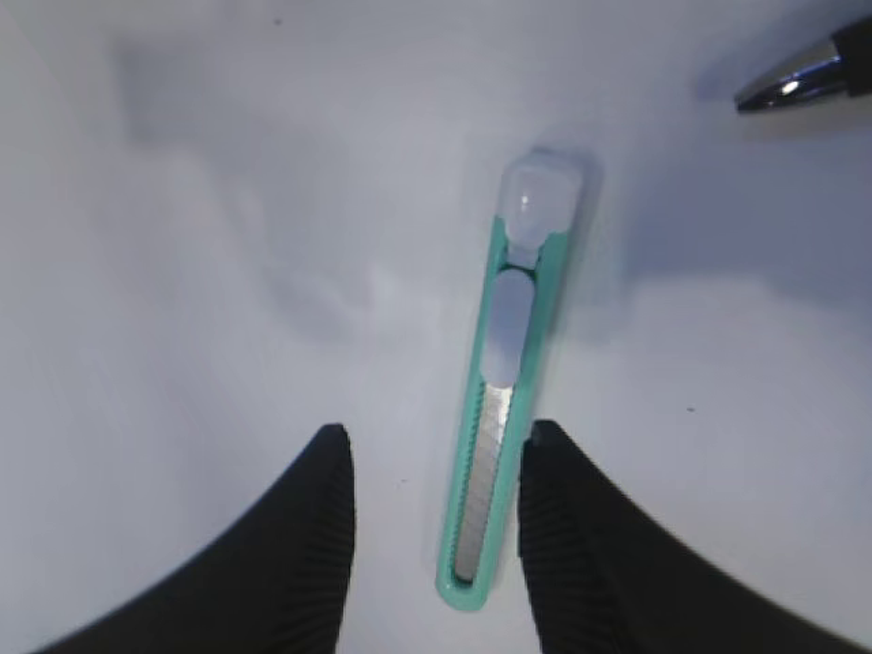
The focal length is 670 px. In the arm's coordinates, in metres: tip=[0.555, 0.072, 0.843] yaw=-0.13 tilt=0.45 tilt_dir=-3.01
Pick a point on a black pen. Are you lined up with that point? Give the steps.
Black pen: at (834, 68)
Where the gripper would land: (491, 348)
Offset right in the picture ≈ 0.051 m
Offset up in the picture ≈ 0.061 m
Picture right, in the arm's axes = (cos(yaw), sin(yaw)) = (cos(-0.13), sin(-0.13)) = (0.992, -0.130)
Picture up, in the arm's axes = (-sin(yaw), cos(yaw)) = (0.130, 0.992)
Move = offset right * picture right + offset up * picture up = 0.051 * (0.992, -0.130) + 0.061 * (0.130, 0.992) = (0.059, 0.054) m
New position = tip + move = (0.555, 0.072) + (0.059, 0.054) = (0.614, 0.126) m
Distance to move = sqrt(0.059^2 + 0.054^2) = 0.080 m
Lined up (within 0.02 m)? 0.080 >= 0.02, so no
